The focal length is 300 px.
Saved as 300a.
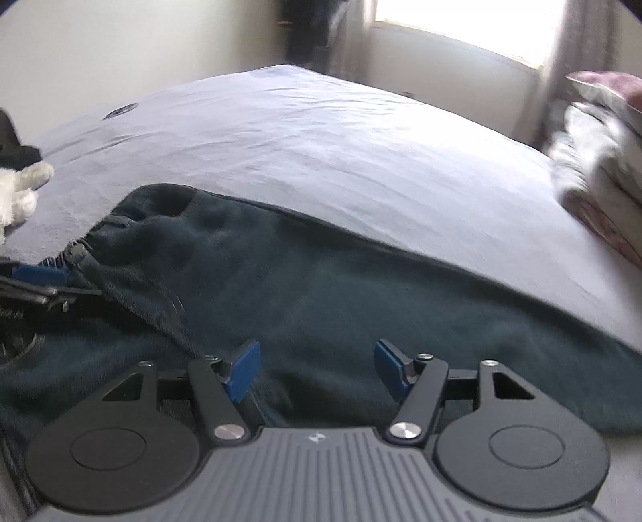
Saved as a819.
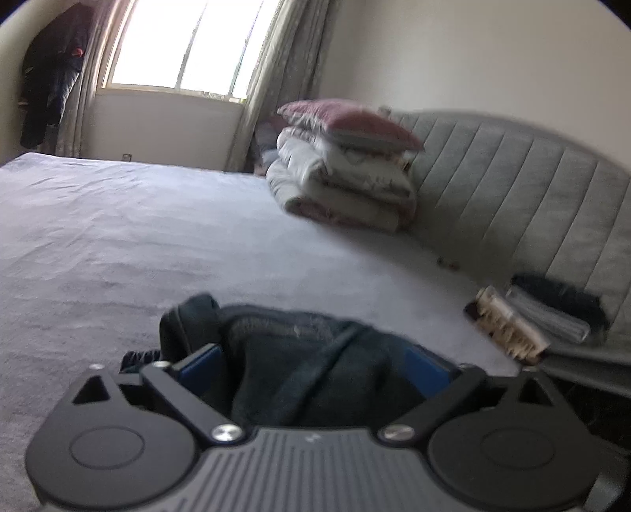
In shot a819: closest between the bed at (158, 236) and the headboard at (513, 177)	The bed
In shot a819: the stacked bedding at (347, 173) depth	914 millimetres
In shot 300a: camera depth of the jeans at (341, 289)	260 millimetres
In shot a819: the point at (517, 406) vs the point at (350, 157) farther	The point at (350, 157)
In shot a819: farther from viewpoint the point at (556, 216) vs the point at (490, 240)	The point at (490, 240)
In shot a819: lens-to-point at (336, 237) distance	890 millimetres
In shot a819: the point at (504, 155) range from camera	843 millimetres
